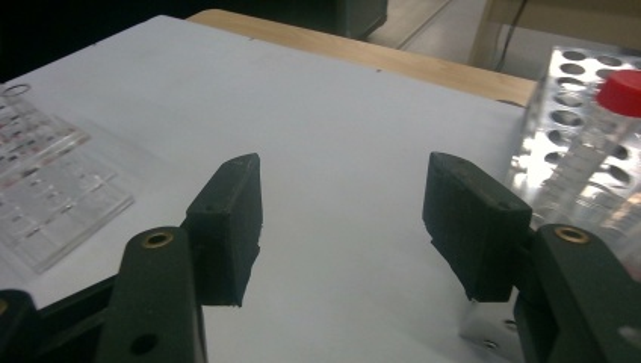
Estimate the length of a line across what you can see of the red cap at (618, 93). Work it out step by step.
Actual size: about 1.6 cm
Edge pixels: (618, 71), (618, 112)
Size in pixels = 112 - 71 = 41 px
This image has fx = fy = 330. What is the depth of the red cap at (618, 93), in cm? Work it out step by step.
Depth = focal length * actual size / size in pixels = 330 * 1.6 / 41 = 12.9 cm
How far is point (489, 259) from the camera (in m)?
0.077
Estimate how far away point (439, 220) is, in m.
0.095
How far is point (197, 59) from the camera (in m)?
0.438
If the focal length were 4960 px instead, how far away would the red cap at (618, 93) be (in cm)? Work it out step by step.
Depth = focal length * actual size / size in pixels = 4960 * 1.6 / 41 = 193.6 cm
